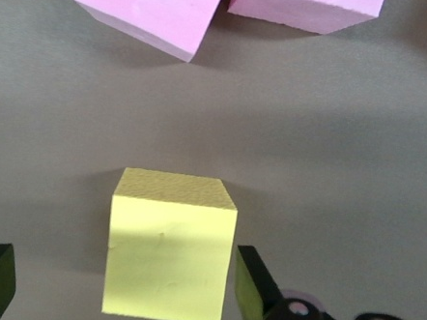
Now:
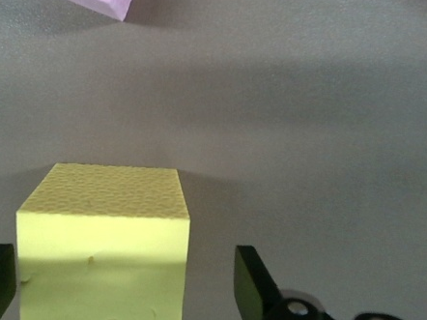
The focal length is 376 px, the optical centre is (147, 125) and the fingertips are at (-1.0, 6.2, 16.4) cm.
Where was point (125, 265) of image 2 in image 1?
[186, 242]
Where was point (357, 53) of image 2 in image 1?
[368, 98]
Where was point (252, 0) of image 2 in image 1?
[288, 53]
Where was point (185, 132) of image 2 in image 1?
[230, 151]
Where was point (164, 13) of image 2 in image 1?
[220, 57]
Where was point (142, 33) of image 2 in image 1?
[202, 72]
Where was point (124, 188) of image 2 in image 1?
[183, 187]
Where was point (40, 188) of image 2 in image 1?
[121, 182]
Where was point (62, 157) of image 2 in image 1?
[130, 163]
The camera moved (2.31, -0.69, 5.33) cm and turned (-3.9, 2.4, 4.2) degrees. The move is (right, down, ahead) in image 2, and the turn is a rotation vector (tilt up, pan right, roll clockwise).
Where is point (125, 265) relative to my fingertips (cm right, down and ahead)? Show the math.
Same point in image 1: (186, 242)
Lens distortion: small
Corrected for the turn = (186, 242) rotated by (3.9, -2.4, -4.2) degrees = (177, 212)
Parallax in y = 212 − 265 = -53 px
Pixels from centre = 212 − 125 = 87 px
Depth = (focal length × move down − pixels from centre × move ahead) ÷ parallax = (376 × (-0.69) − 87 × 5.33) ÷ (-53) = (-259.44 − 463.71) ÷ (-53) = -723.15 ÷ (-53) = 13.6 cm
Right of the camera = (x − centre x) × depth ÷ focal length = (125 − 147) × 13.6 ÷ 376 = -0.8 cm
Down from the camera = (y − centre y) × depth ÷ focal length = (265 − 125) × 13.6 ÷ 376 = 5.1 cm
Offset = (right, down, depth) − fingertips = (-0.8, 5.1, 13.6) − (-1.0, 6.2, 16.4) = (0.2, -1.1, -2.8) cm
Between the fingers? maybe
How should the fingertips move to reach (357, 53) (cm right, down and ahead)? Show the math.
Same point in image 1: (368, 98)
Lens distortion: small, but the shift is too small to rely on once the turn is undone
Estimated depth ≈ 17.9 cm
Right of the camera = (x − centre x) × depth ÷ focal length = (357 − 147) × 17.9 ÷ 376 = 10.0 cm
Down from the camera = (y − centre y) × depth ÷ focal length = (53 − 125) × 17.9 ÷ 376 = -3.4 cm
Offset = (right, down, depth) − fingertips = (10.0, -3.4, 17.9) − (-1.0, 6.2, 16.4) = (11.0, -9.6, 1.5) cm
Between the fingers? no
